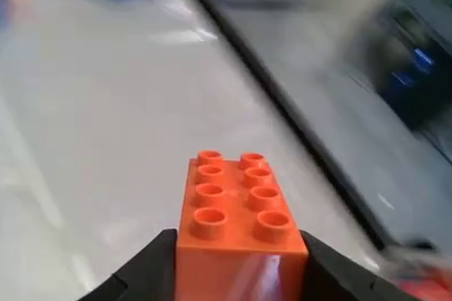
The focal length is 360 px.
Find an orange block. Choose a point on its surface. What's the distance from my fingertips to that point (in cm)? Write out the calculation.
Where the fingertips would meet: at (233, 248), depth ≈ 10.9 cm
Orange block: at (242, 253), depth ≈ 9.1 cm
Ahead = object depth − fingertip depth = 9.1 − 10.9 = -1.8 cm
Right of the fingertips ≈ 0.0 cm
Down from the fingertips ≈ -0.2 cm
Straight-line distance = √(ahead² + right² + down²) = √((-1.8)² + 0.0² + (-0.2)²) = 1.8 cm
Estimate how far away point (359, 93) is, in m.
2.629
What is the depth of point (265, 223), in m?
0.094
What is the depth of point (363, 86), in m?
2.726
